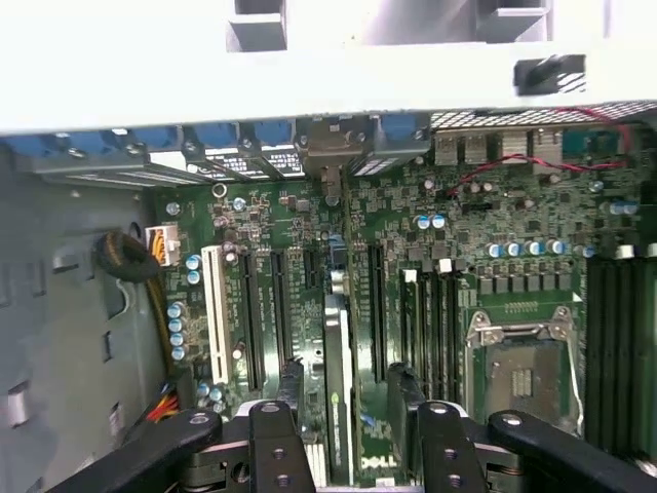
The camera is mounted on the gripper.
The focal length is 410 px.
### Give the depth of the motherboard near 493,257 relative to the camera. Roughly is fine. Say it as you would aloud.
two hundred sixty-two millimetres

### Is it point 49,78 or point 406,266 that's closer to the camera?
point 49,78

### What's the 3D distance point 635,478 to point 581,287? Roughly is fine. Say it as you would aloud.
two hundred eighteen millimetres

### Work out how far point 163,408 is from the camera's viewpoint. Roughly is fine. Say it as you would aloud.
two hundred thirty-two millimetres

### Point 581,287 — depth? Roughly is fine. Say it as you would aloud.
two hundred sixty-six millimetres

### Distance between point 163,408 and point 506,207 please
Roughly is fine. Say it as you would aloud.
two hundred forty-two millimetres

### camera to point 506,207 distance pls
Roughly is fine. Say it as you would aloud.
two hundred fifty-nine millimetres

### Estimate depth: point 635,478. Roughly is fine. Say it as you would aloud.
seventy-eight millimetres

